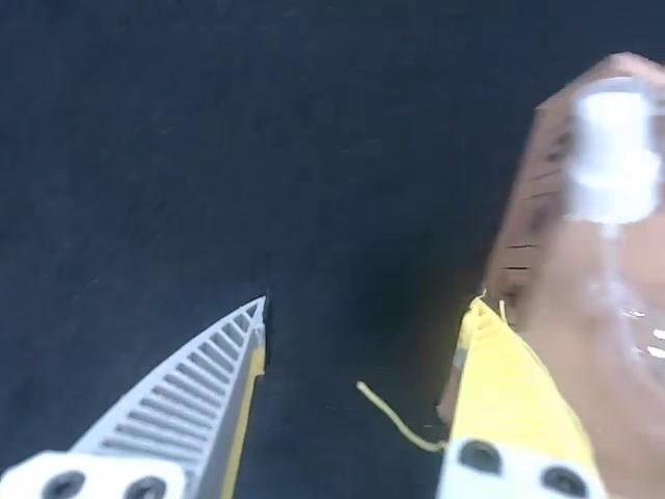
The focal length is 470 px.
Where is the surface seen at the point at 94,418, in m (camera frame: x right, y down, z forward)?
(-0.091, 0.070, 0.191)

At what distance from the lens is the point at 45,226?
0.620 feet

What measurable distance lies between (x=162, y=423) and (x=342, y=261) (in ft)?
0.407

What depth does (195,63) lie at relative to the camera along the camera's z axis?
0.197m

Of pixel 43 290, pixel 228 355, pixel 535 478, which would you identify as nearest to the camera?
pixel 535 478

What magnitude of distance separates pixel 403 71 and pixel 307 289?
4.09 inches

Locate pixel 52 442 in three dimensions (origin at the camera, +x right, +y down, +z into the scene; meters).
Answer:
(-0.106, 0.079, 0.188)

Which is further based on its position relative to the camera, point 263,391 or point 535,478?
point 263,391

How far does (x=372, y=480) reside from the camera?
202mm

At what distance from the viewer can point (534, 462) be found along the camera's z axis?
7.4 cm

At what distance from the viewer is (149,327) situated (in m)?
0.193

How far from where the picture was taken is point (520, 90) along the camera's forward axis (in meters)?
0.212

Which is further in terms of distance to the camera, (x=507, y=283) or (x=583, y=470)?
(x=507, y=283)

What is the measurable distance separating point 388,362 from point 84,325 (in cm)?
12.5

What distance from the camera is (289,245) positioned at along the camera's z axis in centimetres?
19.9

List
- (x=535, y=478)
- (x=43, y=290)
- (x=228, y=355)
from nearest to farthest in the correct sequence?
(x=535, y=478) < (x=228, y=355) < (x=43, y=290)

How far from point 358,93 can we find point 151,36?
8.9 centimetres

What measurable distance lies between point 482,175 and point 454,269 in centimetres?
4.4

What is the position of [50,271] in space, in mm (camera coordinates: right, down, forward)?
(-107, 12, 189)

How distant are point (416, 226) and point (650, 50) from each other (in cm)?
14.2

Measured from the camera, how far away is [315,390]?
200mm

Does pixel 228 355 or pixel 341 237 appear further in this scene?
pixel 341 237

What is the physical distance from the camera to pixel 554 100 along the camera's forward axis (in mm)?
204
